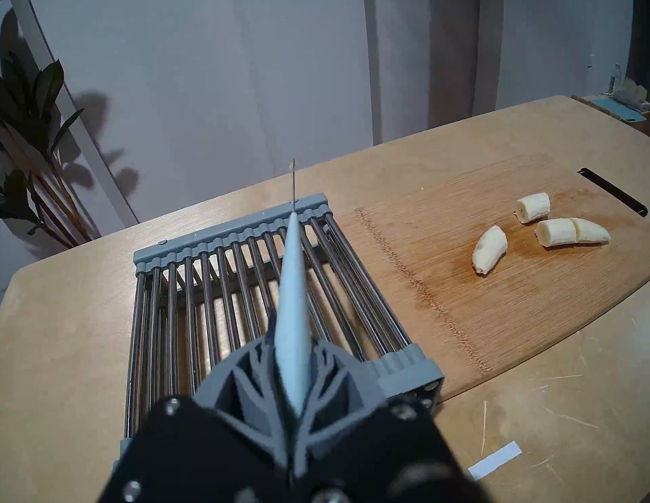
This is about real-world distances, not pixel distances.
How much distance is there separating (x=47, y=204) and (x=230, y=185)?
865mm

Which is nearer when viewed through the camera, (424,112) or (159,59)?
(159,59)

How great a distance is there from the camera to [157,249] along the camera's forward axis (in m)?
0.32

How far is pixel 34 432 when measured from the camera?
27.3cm

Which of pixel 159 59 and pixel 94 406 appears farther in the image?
pixel 159 59

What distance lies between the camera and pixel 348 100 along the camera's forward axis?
1.51 meters

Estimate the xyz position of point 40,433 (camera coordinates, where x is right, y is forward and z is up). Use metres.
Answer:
(-0.292, 0.273, -0.192)

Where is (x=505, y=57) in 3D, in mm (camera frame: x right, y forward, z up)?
(975, 1635, 1026)

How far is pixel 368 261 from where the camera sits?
379 millimetres

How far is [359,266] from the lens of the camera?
26.0 cm

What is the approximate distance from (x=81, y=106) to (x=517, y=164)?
160.9cm

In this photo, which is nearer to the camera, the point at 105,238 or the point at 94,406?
the point at 94,406

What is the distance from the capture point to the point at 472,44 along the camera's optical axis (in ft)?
5.74

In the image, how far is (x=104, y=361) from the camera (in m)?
0.34

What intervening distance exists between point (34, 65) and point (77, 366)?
1250 mm

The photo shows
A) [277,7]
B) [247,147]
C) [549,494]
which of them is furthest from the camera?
[247,147]

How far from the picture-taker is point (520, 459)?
232 mm

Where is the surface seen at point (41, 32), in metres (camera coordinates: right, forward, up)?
(-1.107, 0.993, 0.874)

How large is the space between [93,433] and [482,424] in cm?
35.3

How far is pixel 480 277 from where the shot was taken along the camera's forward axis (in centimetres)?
34.2

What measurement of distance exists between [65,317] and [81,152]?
1128 millimetres

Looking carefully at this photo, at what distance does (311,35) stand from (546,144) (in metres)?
1.11

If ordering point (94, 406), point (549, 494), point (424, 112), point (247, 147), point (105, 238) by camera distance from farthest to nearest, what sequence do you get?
point (424, 112) > point (247, 147) > point (105, 238) > point (94, 406) > point (549, 494)
